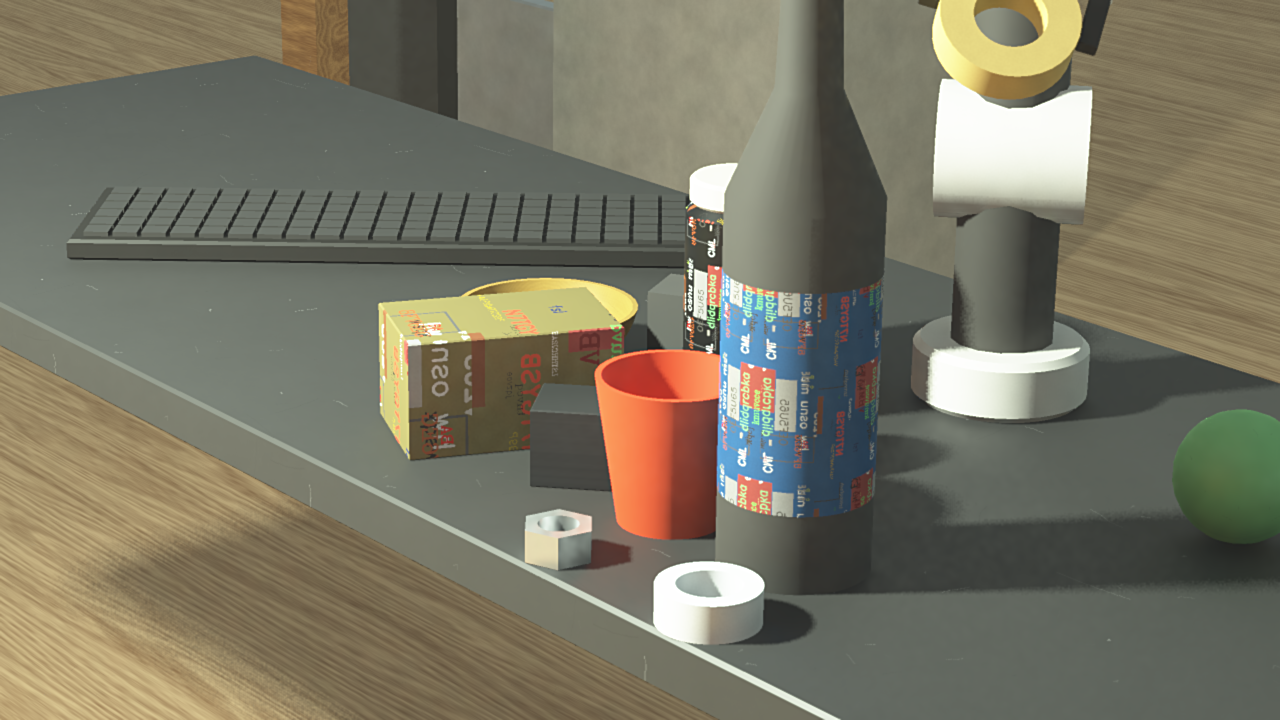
| the ball at (1231, 476) ↔ the box at (485, 365) distance (centimetres) | 39 |
| straight-line distance the cube at (568, 439) to the spot at (641, 48) (centimetres) | 241 |
| the nut at (558, 539) ↔ the spot at (763, 456) distance (centimetres) | 11 |
| depth to the ball at (1231, 476) (centimetres) | 132 |
| camera depth of the spot at (293, 156) (centimetres) | 204 |
| distance the spot at (1021, 38) to the spot at (697, 418) (centimetres) | 31 |
